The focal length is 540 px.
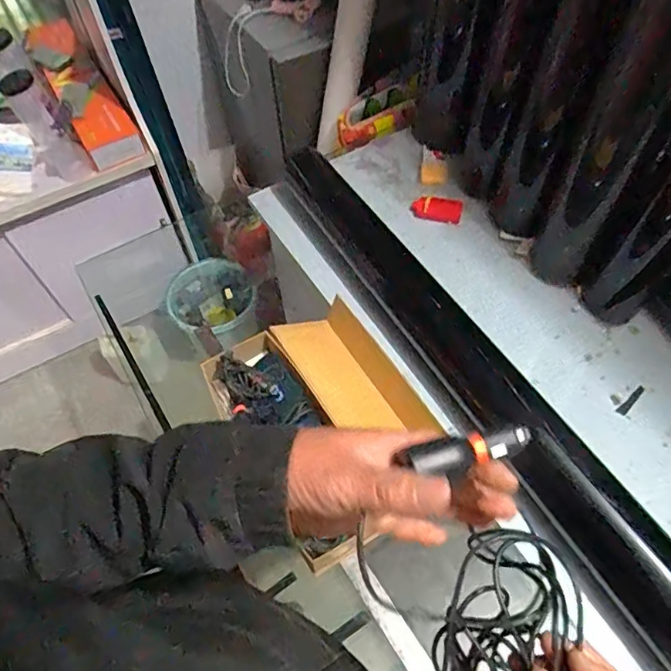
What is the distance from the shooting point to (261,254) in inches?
63.20

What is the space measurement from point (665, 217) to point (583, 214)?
13.4 centimetres

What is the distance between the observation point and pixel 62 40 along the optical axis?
1.44m

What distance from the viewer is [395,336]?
105.2cm

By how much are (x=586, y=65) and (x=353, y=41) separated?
0.60m

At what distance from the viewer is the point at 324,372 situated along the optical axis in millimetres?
953

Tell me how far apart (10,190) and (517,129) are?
3.822 feet

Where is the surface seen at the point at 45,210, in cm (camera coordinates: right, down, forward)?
(-73.5, -31.7, 137.8)

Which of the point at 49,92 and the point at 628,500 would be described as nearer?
the point at 628,500

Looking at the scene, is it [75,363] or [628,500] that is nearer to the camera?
[628,500]

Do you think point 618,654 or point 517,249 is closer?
point 618,654

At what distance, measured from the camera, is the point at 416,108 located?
1.20 meters

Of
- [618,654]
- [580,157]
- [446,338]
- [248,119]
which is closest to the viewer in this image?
[618,654]

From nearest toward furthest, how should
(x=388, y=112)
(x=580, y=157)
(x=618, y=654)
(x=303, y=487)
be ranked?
(x=303, y=487), (x=618, y=654), (x=580, y=157), (x=388, y=112)

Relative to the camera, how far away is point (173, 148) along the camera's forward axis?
1.73m

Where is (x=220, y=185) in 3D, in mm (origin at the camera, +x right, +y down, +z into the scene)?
(-390, -510, 1852)

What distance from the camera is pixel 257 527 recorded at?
0.33 metres

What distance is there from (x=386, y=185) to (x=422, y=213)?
116 mm

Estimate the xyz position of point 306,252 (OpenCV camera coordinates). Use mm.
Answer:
(-59, -170, 1117)

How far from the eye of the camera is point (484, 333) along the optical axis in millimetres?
969

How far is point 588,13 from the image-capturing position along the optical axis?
77.2 centimetres

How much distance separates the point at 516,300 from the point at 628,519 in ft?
1.29

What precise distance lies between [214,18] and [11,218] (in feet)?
2.34
